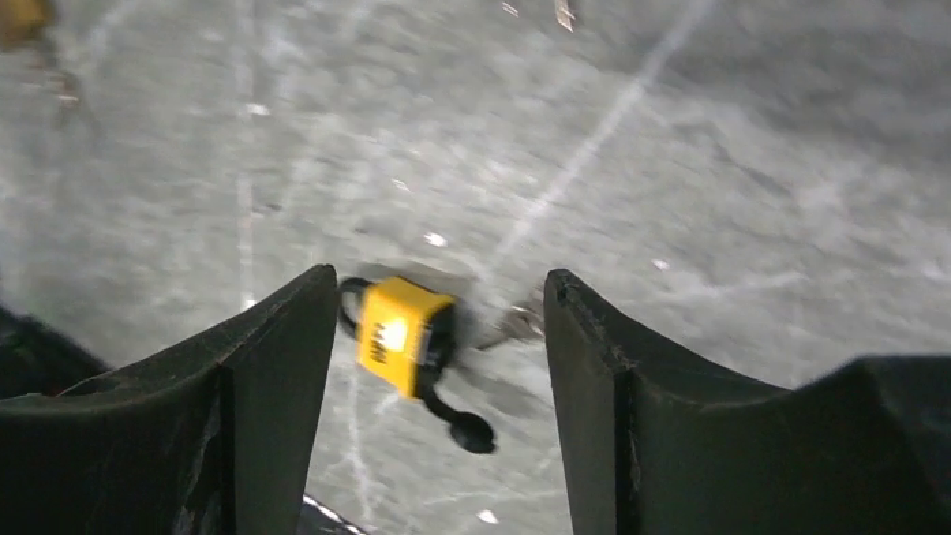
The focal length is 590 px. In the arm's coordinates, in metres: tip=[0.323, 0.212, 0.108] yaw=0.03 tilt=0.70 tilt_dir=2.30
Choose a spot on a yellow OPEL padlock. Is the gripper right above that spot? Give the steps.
Yellow OPEL padlock: pixel (403, 326)
Going straight down, the gripper lands at: (571, 175)
Error right in the image: about -0.063 m
Error up in the image: about -0.071 m
Image right, in the arm's axes = (cos(yaw), sin(yaw)) = (cos(0.03), sin(0.03)) = (1.000, 0.030)
Image up, in the arm's axes = (-sin(yaw), cos(yaw)) = (-0.030, 1.000)
Move = error right * image right + error up * image up = -0.063 * (1.000, 0.030) + (-0.071) * (-0.030, 1.000) = (-0.061, -0.073) m
Goal = tip + move = (0.323, 0.212) + (-0.061, -0.073) = (0.262, 0.139) m
Distance to move = sqrt((-0.061)^2 + (-0.073)^2) = 0.095 m
Lined up (within 0.02 m)? 0.095 >= 0.02, so no
